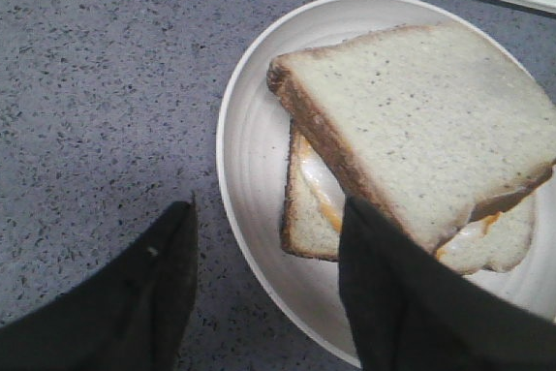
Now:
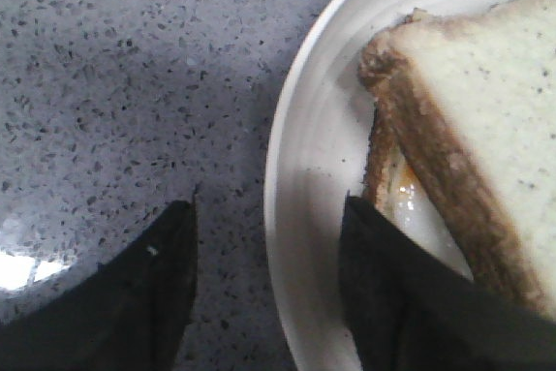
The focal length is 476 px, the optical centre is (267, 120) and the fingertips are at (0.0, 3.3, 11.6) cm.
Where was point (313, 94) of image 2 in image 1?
[248, 106]
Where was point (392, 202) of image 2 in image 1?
[299, 162]
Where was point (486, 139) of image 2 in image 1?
[337, 108]
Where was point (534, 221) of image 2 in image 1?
[364, 146]
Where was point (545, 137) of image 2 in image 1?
[375, 105]
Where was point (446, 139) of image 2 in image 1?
[312, 108]
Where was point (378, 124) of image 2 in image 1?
[291, 122]
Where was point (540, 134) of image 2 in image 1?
[372, 104]
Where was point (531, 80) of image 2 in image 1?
[367, 78]
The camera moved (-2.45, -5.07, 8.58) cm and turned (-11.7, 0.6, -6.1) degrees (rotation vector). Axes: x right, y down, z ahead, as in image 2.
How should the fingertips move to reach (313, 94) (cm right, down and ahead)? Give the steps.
Same point in image 1: (248, 106)
Lens distortion: small
Without the rotation = (248, 106) rotated by (11.7, -0.6, 6.1) degrees = (249, 5)
Shift in y = 5 - 94 = -89 px
Pixels from centre = 5 - 120 = -115 px
Depth = (focal length * move down - pixels from centre * move ahead) / shift = (476 * (-5.07) - (-115) * 8.58) / (-89) = (-2413.32 - (-986.7)) / (-89) = -1426.62 / (-89) = 16.0 cm
Right of the camera = (x - centre x) * depth / focal length = (313 - 267) * 16.0 / 476 = 1.5 cm
Down from the camera = (y - centre y) * depth / focal length = (94 - 120) * 16.0 / 476 = -0.9 cm
Offset = (right, down, depth) - fingertips = (1.5, -0.9, 16.0) - (0.0, 3.3, 11.6) = (1.5, -4.2, 4.4) cm
Between the fingers? no
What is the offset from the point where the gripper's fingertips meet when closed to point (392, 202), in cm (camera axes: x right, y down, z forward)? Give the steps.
Same point in image 1: (299, 162)
Lens distortion: small
Without the rotation = (299, 162) rotated by (11.7, -0.6, 6.1) degrees = (295, 68)
Shift in y = 68 - 202 = -134 px
Pixels from centre = 68 - 120 = -52 px
Depth = (focal length * move down - pixels from centre * move ahead) / shift = (476 * (-5.07) - (-52) * 8.58) / (-134) = (-2413.32 - (-446.16)) / (-134) = -1967.16 / (-134) = 14.7 cm
Right of the camera = (x - centre x) * depth / focal length = (392 - 267) * 14.7 / 476 = 3.9 cm
Down from the camera = (y - centre y) * depth / focal length = (202 - 120) * 14.7 / 476 = 2.5 cm
Offset = (right, down, depth) - fingertips = (3.9, 2.5, 14.7) - (0.0, 3.3, 11.6) = (3.9, -0.8, 3.1) cm
Between the fingers? no
